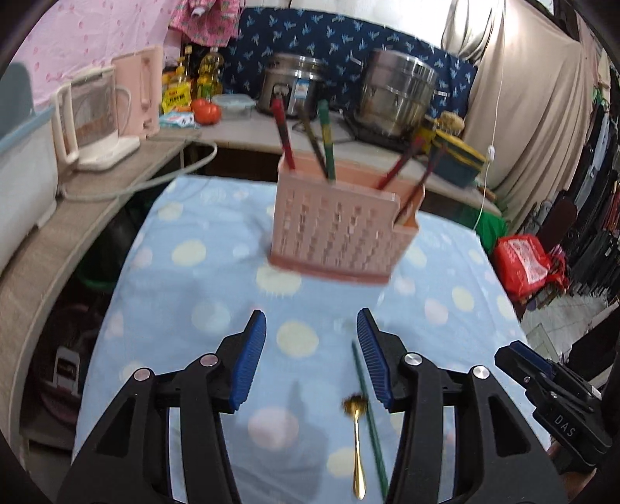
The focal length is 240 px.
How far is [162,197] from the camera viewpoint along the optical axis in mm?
382

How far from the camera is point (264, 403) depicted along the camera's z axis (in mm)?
198

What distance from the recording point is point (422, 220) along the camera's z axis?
1.667 ft

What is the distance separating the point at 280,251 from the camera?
315 mm

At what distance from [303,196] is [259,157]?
0.49 metres

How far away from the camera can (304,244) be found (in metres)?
0.30

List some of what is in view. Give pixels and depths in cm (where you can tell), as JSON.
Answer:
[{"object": "green chopstick", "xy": [370, 415], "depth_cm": 20.2}, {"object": "pink slotted utensil holder", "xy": [336, 229], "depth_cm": 27.7}, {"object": "red bag", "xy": [522, 264]}, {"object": "counter", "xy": [248, 136], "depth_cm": 59.7}, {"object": "gold spoon", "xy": [357, 446], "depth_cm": 17.6}, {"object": "pink jug", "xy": [143, 93], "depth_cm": 35.5}]

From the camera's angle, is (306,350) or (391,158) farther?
(391,158)

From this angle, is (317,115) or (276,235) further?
(317,115)

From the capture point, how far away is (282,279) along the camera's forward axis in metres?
0.32

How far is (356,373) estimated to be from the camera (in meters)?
0.24

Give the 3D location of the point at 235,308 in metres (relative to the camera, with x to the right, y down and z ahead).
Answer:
(-0.090, 0.068, 0.269)

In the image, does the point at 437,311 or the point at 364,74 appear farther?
the point at 364,74

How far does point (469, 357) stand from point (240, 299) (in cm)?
33.1

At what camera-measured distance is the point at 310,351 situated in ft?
0.82

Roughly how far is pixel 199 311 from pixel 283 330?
4.05 inches

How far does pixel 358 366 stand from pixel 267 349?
0.10 metres

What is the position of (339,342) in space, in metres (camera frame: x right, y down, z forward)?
(0.034, 0.105, 0.263)
